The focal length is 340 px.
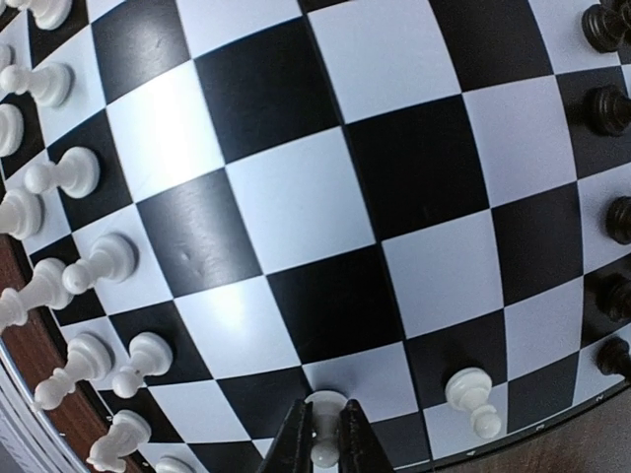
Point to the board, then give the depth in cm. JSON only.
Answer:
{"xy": [297, 203], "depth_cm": 8.6}

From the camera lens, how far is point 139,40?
3.01 inches

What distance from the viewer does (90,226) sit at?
0.091m

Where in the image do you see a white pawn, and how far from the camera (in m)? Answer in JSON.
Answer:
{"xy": [325, 405], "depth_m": 0.093}

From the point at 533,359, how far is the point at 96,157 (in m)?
0.158

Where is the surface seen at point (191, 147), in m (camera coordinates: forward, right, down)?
(0.084, -0.035, -0.023)

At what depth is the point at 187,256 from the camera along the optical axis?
0.300ft

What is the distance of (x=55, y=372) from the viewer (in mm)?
84

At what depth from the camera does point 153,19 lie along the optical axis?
0.075 metres

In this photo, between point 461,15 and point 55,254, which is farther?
point 55,254

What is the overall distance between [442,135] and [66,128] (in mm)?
114

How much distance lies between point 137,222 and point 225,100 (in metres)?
0.044

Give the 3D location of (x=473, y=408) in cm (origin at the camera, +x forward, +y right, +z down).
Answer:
(8.4, 4.6, 5.2)

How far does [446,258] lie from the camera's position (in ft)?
0.285

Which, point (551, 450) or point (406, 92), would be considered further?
point (551, 450)

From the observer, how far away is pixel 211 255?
9.1cm

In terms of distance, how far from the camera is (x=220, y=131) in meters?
0.082

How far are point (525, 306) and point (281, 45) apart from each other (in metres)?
0.103
